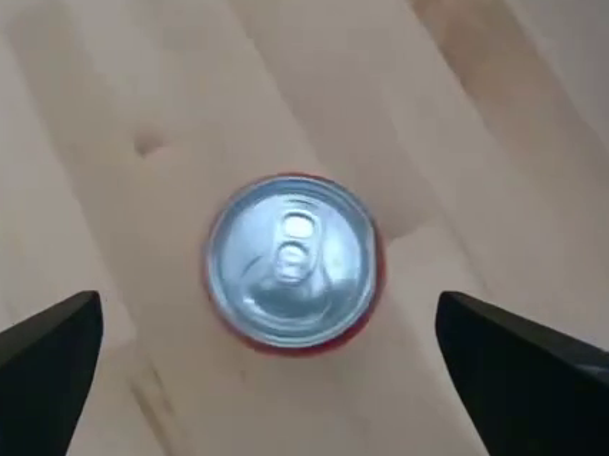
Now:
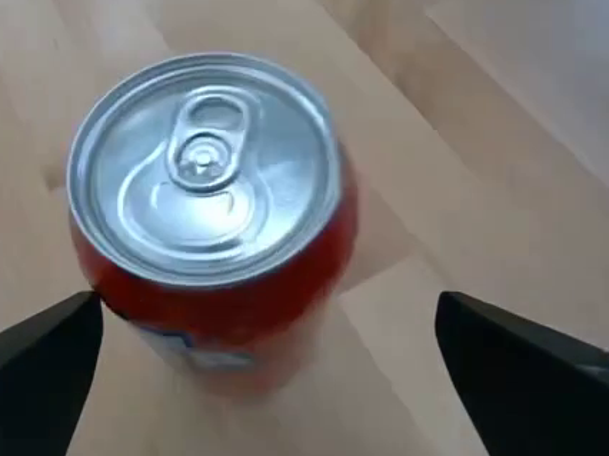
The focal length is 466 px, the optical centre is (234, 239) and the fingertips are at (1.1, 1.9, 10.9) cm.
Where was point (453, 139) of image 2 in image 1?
[487, 111]
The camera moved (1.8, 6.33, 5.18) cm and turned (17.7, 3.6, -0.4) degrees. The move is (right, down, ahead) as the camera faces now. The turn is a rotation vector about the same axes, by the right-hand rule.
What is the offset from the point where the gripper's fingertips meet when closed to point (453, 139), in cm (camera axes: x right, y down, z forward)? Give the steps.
In image 1: (487, 111)
Lens distortion: small
Corrected for the turn = (487, 111) rotated by (-17.7, -3.6, 0.4) degrees = (443, 261)
Parallax in y = 261 - 139 = 122 px
Pixels from centre = 261 - 239 = 22 px
Depth = (focal length · move down - pixels from centre · move ahead) / parallax = (466 · 6.33 - 22 · 5.18) / 122 = (2949.78 - 113.96) / 122 = 2835.82 / 122 = 23.2 cm
Right of the camera = (x - centre x) · depth / focal length = (453 - 234) · 23.2 / 466 = 10.9 cm
Down from the camera = (y - centre y) · depth / focal length = (139 - 239) · 23.2 / 466 = -5.0 cm
Offset = (right, down, depth) - fingertips = (10.9, -5.0, 23.2) - (1.1, 1.9, 10.9) = (9.8, -6.9, 12.3) cm
If I closed now, would that point be between the fingertips? no
